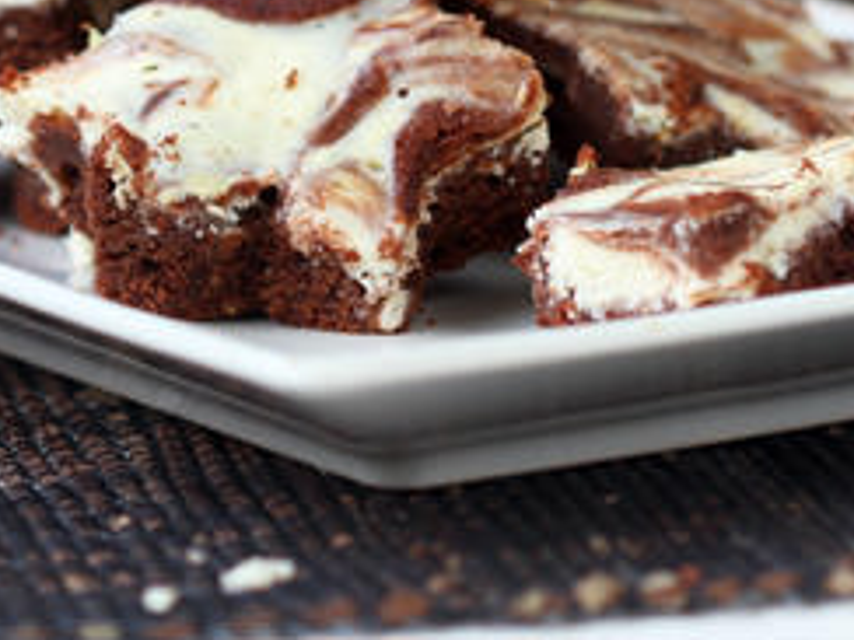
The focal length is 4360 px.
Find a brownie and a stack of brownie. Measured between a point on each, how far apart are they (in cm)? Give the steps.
Brownie: at (281, 145), depth ≈ 47.1 cm
Stack of brownie: at (390, 54), depth ≈ 47.0 cm
Offset in the image plane ≈ 1.5 cm
Depth offset = 47.1 - 47.0 = 0.1 cm
Total distance = √(offset in the image plane² + depth offset²) = √(1.5² + 0.1²) = 1.5 cm
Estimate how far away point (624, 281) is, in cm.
43.9
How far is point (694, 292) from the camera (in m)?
0.434
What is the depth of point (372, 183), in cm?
46.4
